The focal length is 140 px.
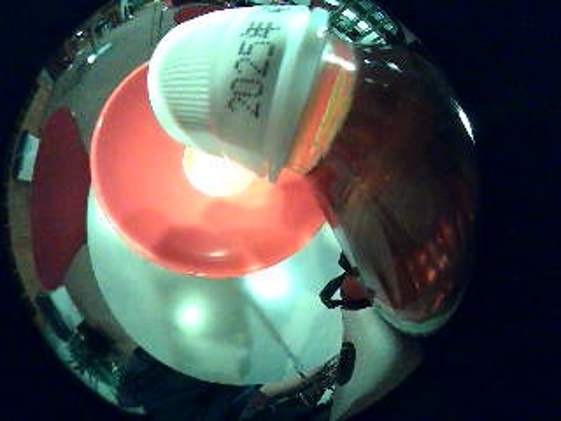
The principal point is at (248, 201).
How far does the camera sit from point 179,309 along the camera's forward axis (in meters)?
0.147

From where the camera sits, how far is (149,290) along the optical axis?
139mm

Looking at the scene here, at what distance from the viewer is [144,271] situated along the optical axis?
136 mm

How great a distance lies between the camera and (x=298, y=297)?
17.8 centimetres
